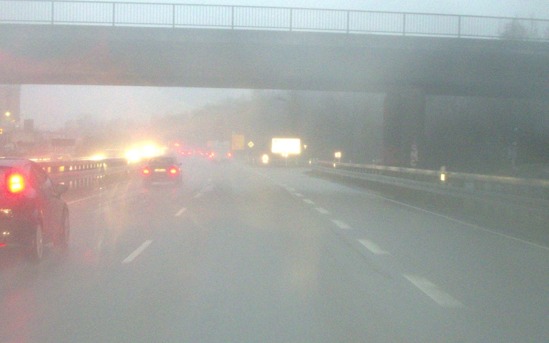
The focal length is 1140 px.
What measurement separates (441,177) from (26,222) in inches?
899

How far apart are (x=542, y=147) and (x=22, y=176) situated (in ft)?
208

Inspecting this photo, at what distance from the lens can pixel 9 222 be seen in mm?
13767

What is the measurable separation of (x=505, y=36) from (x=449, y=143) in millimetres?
15262

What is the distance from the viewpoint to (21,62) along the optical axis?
48115 millimetres

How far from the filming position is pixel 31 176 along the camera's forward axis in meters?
13.8

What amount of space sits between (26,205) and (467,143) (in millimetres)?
22981

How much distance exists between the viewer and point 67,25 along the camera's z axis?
4597 centimetres

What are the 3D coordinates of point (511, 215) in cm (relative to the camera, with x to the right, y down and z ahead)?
(570, 105, 2739)

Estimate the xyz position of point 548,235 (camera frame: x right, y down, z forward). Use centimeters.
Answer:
(567, 131, 2361)

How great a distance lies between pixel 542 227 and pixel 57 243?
13.5 metres

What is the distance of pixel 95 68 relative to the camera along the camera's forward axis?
48549 mm

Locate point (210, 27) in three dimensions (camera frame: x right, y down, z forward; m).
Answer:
(-2.65, -5.91, 46.89)

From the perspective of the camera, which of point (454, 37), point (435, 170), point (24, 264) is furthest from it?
point (454, 37)

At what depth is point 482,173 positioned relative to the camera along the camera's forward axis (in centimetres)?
3494

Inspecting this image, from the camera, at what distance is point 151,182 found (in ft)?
166

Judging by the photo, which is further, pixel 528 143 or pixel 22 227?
pixel 528 143

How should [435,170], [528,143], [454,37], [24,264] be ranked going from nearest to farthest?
[24,264], [435,170], [454,37], [528,143]

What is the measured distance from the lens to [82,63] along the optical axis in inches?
1910

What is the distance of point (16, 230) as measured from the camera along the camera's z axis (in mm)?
13677

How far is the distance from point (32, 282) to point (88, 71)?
3549 centimetres

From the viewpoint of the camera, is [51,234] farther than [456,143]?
No
